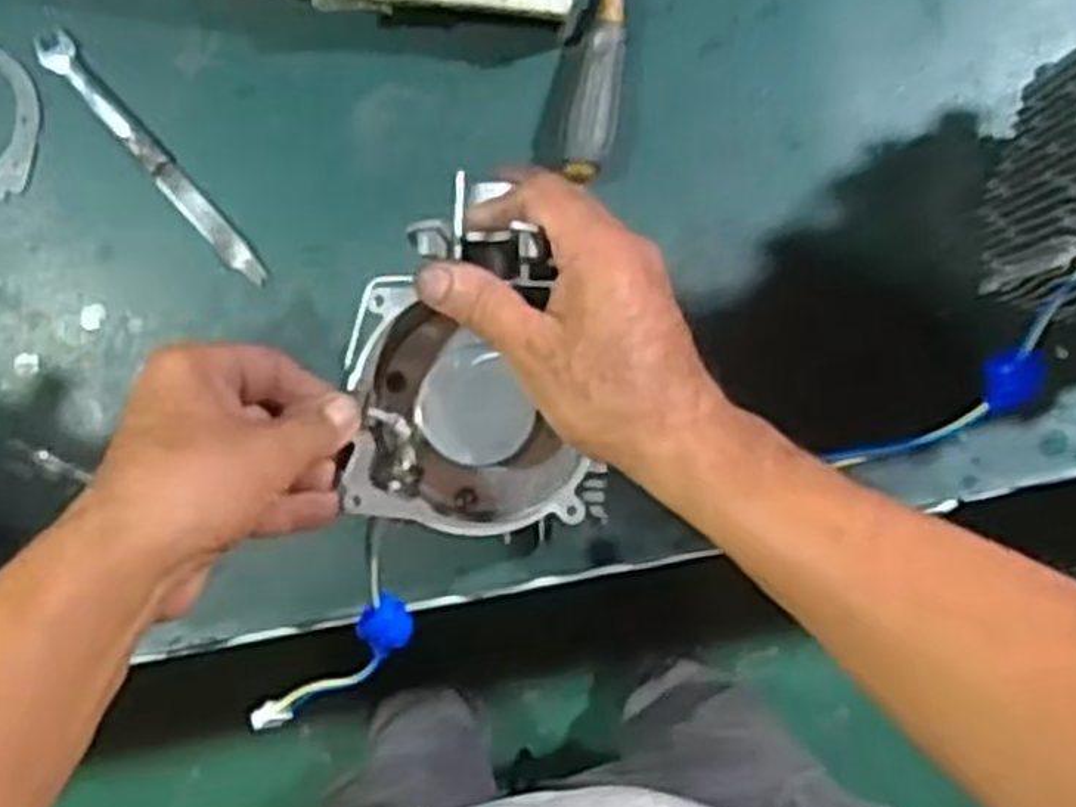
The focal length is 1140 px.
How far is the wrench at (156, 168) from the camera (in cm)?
71.2
